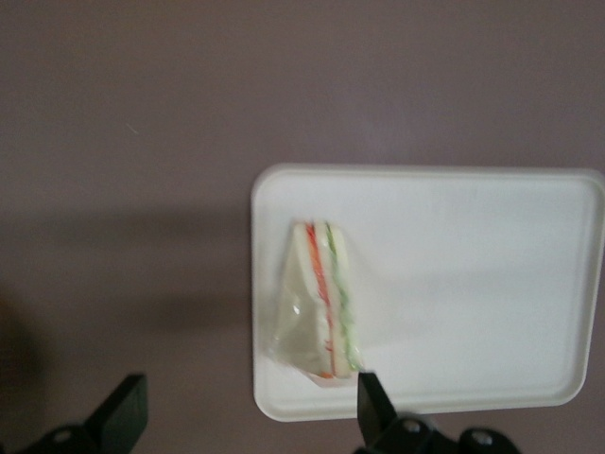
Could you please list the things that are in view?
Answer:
Sandwich, white tray, brownish surface, black gripper fingers
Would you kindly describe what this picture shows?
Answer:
A wrapped sandwich wedge sits on the left side of a white rectangular tray on a brownish surface, with two black gripper fingers at the bottom edge.
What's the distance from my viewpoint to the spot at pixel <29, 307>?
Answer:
About 0.351 m
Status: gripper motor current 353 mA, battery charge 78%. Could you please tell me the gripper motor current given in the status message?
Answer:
353 mA
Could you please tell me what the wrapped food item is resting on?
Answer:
A white tray
